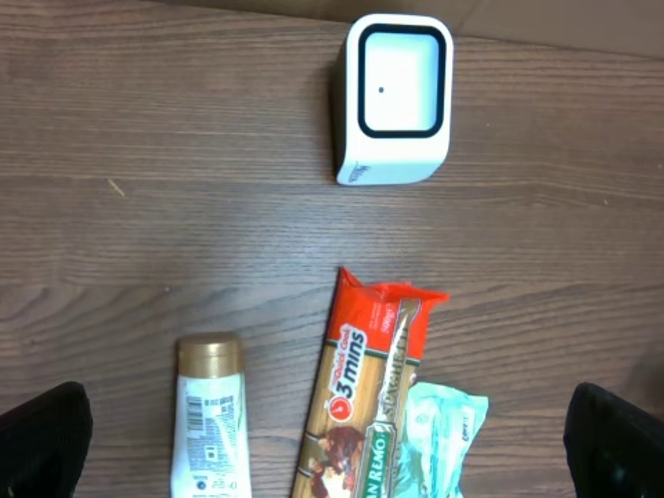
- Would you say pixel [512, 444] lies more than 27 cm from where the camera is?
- Yes.
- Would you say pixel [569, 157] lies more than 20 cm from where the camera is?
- Yes.
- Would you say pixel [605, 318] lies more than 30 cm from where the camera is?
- Yes.
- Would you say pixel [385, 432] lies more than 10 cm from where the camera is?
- Yes.
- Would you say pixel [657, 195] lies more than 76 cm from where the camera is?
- No.
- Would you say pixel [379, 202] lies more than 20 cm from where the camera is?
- Yes.
